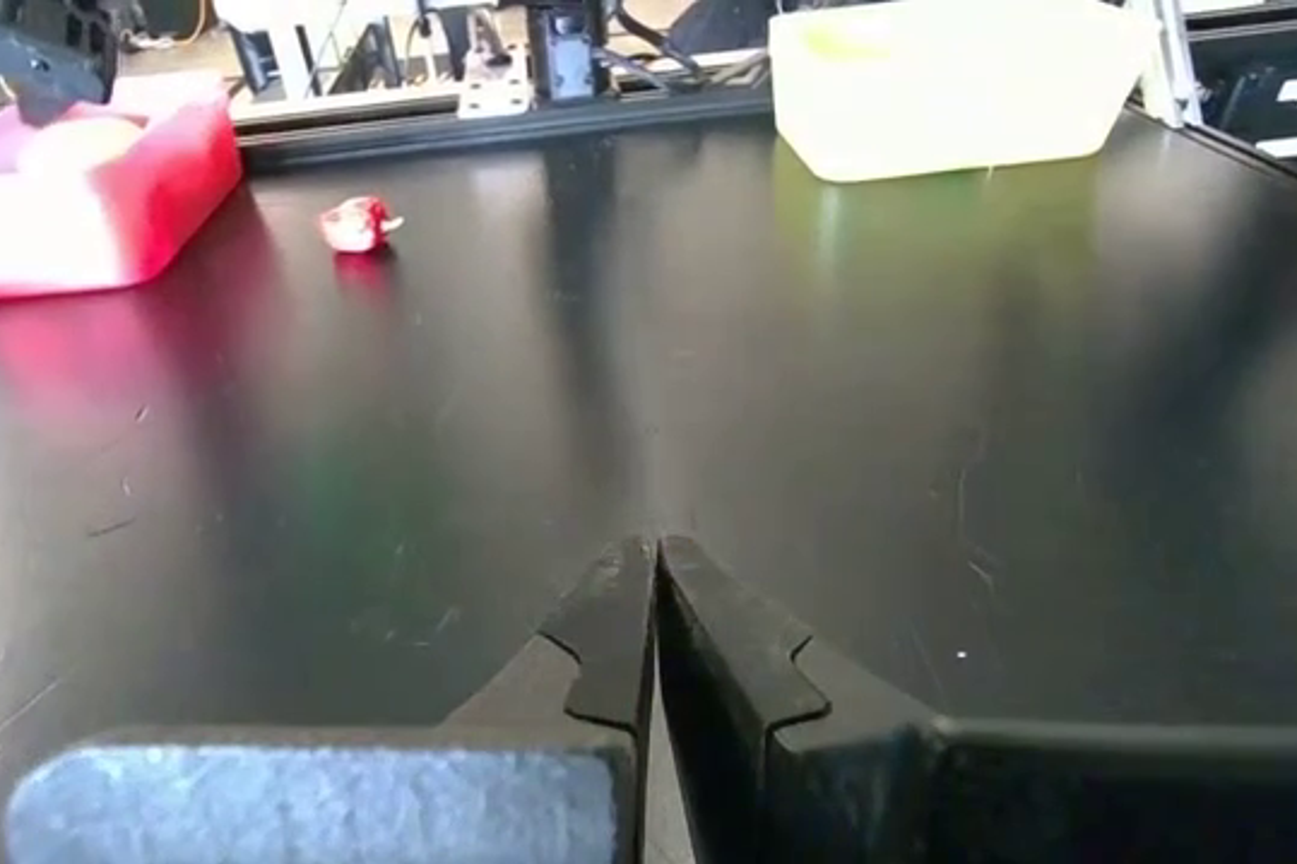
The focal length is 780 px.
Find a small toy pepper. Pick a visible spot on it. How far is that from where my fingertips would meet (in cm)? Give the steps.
Where the fingertips would meet: pixel (659, 576), depth: about 11.0 cm
Small toy pepper: pixel (354, 225), depth: about 42.1 cm
Ahead = object depth - fingertip depth = 42.1 - 11.0 = 31.1 cm
Right of the fingertips: about -13.6 cm
Down from the fingertips: about -13.5 cm
Distance = sqrt(ahead^2 + right^2 + down^2) = sqrt(31.1^2 + (-13.6)^2 + (-13.5)^2) = 36.5 cm
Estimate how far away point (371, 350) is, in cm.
35.0
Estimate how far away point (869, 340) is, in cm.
32.0
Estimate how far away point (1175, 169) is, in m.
0.424
